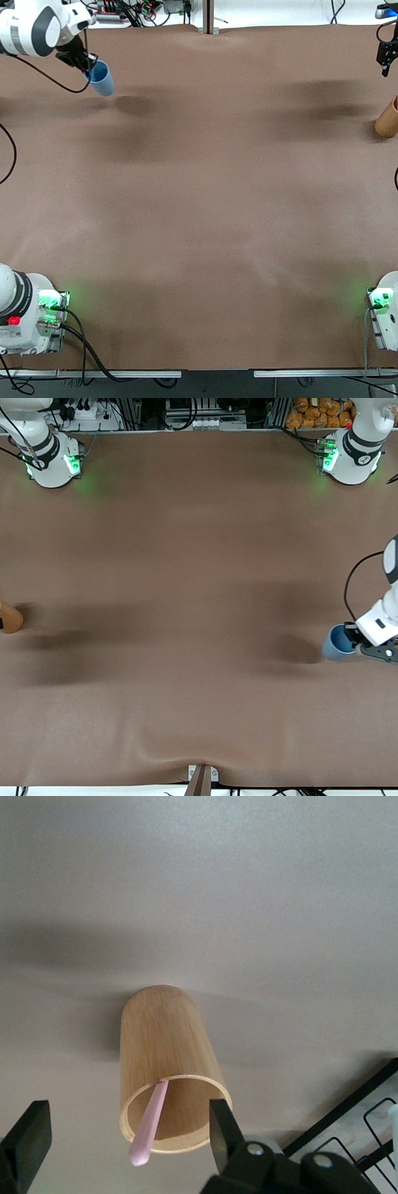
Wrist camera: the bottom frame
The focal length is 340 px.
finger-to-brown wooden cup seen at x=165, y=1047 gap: 8.5cm
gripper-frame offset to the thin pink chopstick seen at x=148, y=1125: 0.9cm right; 0.3cm down; 0.9cm back
